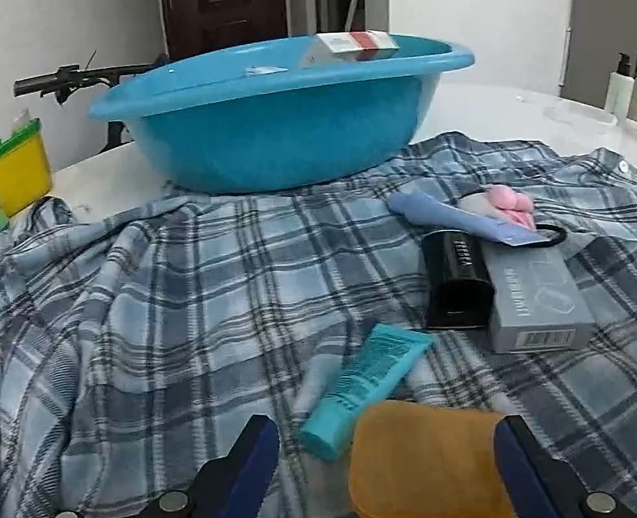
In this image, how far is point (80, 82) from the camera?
27.05 inches

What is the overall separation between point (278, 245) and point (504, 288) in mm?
138

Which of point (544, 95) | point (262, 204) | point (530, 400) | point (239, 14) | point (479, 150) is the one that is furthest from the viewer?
point (239, 14)

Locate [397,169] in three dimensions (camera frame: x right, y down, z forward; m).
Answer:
(0.063, -0.074, 0.319)

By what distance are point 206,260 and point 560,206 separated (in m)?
0.253

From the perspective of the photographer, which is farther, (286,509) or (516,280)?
(516,280)

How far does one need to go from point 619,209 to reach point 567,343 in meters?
0.177

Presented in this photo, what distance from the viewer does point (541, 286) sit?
0.548ft

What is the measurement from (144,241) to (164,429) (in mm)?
135

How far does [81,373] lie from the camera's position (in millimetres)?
155

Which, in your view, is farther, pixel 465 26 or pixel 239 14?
pixel 239 14

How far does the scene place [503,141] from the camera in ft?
1.208

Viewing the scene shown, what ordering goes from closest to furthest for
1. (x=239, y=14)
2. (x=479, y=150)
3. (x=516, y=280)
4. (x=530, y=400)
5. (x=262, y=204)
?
1. (x=530, y=400)
2. (x=516, y=280)
3. (x=262, y=204)
4. (x=479, y=150)
5. (x=239, y=14)

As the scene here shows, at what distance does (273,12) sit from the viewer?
11.667 feet

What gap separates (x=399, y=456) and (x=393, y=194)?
0.626ft

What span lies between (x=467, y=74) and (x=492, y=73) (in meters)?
0.131

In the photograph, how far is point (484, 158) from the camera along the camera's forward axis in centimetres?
33.7

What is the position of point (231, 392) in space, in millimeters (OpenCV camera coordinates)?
(-39, 56, 166)

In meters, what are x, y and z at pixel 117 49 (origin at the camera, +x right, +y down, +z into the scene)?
(-1.206, -1.242, 1.903)

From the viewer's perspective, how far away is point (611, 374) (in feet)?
0.461

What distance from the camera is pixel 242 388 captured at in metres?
0.167

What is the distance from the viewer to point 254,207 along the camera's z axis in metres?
0.286

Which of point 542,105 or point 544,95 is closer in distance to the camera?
point 542,105
